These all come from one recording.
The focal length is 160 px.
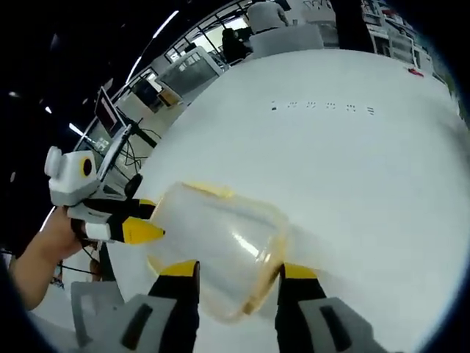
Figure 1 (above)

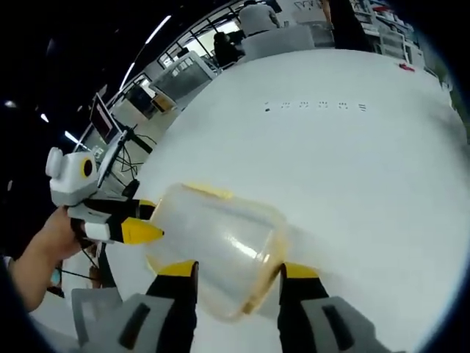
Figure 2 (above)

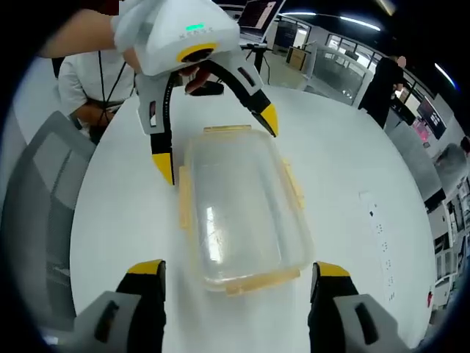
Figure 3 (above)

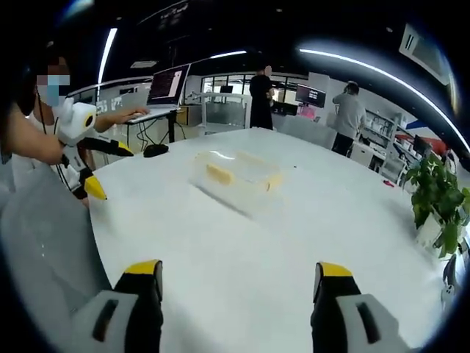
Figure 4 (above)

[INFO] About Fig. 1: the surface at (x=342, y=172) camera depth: 6.8 in
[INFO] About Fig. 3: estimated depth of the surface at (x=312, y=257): 7.3 in
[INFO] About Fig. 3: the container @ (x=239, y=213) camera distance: 8.3 in
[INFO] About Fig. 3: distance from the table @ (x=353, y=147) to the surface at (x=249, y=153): 12.7 in
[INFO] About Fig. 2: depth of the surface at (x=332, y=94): 9.8 in
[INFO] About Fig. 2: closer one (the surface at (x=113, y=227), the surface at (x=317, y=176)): the surface at (x=113, y=227)
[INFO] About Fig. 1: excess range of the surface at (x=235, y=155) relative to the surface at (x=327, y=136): 3.1 in
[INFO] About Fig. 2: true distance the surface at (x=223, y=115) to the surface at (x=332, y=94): 11.7 in
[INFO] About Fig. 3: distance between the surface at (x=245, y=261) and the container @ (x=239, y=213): 2.6 in
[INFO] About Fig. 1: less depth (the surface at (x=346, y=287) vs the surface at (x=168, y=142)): the surface at (x=346, y=287)
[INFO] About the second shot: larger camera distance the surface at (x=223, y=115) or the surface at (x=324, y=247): the surface at (x=223, y=115)
